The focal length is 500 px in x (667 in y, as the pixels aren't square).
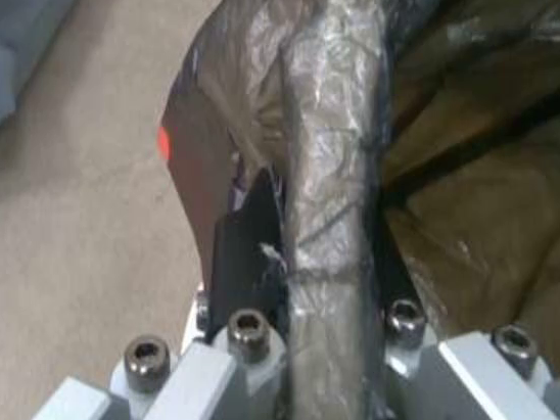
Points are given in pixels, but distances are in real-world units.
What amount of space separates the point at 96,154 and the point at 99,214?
0.081 metres

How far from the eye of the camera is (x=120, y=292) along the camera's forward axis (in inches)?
23.13

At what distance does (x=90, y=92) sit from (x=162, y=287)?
290 millimetres

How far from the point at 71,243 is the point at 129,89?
0.735 ft

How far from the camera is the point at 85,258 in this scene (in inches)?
23.78

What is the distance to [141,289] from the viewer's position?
1.949 feet

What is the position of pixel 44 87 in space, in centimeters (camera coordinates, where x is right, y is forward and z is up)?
(-36.4, 73.3, 14.2)

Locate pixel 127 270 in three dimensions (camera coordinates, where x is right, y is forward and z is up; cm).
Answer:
(-19.0, 60.4, -5.6)

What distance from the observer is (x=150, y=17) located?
83.5cm

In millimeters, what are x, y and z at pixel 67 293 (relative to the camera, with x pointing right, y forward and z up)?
(-256, 579, -76)

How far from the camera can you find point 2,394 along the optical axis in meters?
0.513

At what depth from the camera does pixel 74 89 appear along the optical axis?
2.420 feet

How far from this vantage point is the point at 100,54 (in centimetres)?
78.1

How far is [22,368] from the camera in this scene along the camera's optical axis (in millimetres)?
529

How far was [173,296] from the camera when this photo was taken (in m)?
0.595

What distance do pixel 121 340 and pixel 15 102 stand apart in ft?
1.166

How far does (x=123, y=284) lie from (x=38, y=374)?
0.122m
